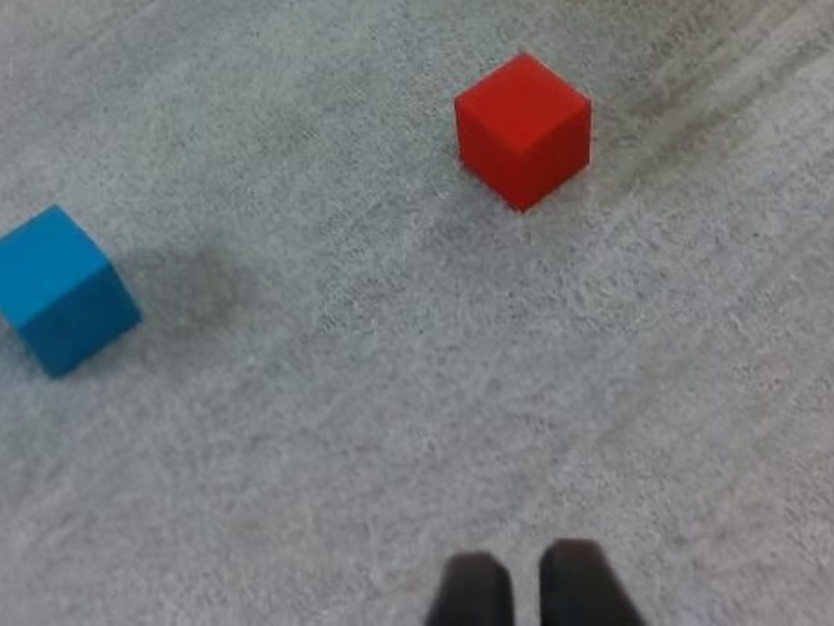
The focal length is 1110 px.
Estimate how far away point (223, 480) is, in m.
0.377
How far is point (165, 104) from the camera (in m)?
0.497
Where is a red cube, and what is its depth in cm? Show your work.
Pixel: (524, 130)
Endpoints: (469, 170), (577, 89)
Size in pixels = √((577 − 469)² + (170 − 89)²) = 135 px
Actual size ≈ 5.5 cm
Distance = focal length × actual size / size in pixels = 1110 × 5.5 / 135 = 45.2 cm
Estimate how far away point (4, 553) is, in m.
0.370
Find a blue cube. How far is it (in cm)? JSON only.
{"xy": [53, 287], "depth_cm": 39.2}
